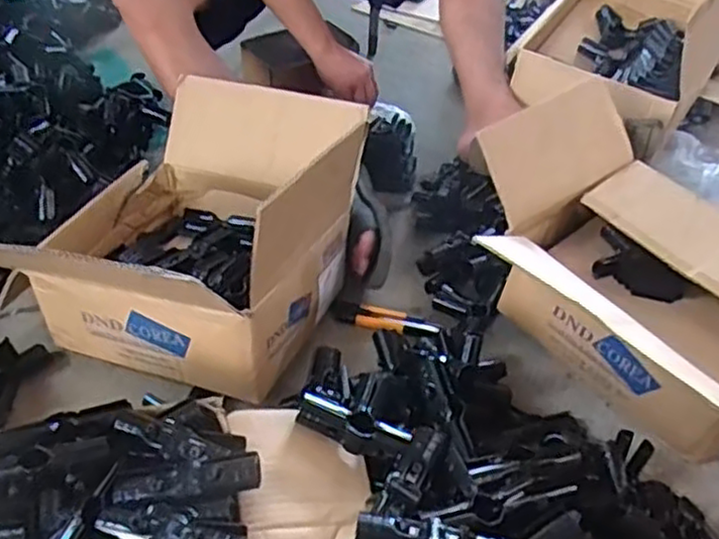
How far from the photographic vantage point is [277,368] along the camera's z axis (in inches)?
34.70

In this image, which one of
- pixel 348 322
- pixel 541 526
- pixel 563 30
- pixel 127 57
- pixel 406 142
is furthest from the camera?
pixel 127 57

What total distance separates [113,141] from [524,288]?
76.6cm

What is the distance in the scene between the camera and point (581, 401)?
93.2cm

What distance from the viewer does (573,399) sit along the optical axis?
3.065 feet

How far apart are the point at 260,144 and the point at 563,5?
711 mm

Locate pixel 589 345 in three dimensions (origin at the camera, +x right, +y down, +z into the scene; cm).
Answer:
(28.5, 9.5, 89.3)

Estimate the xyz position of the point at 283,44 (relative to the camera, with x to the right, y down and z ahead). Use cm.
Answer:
(-15.5, -45.6, 145.2)

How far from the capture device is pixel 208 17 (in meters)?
1.30

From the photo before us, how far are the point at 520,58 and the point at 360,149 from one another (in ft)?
1.48

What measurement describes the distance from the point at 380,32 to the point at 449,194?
61.7cm

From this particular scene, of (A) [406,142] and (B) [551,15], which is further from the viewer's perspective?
(B) [551,15]

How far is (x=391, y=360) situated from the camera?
0.89 m

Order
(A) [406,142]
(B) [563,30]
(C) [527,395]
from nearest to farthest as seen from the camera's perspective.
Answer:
(C) [527,395]
(A) [406,142]
(B) [563,30]

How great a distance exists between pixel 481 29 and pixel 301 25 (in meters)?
0.32

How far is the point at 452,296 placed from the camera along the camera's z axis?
1030mm

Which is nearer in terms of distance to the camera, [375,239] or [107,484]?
[107,484]

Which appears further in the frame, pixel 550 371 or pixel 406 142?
pixel 406 142

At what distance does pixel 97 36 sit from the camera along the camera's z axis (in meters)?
1.64

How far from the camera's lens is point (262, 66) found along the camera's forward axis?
144.6 centimetres

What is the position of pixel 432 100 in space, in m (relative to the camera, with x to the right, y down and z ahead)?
(0.159, -0.367, 1.554)

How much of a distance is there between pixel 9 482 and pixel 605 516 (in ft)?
1.90

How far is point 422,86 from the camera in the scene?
5.141 ft
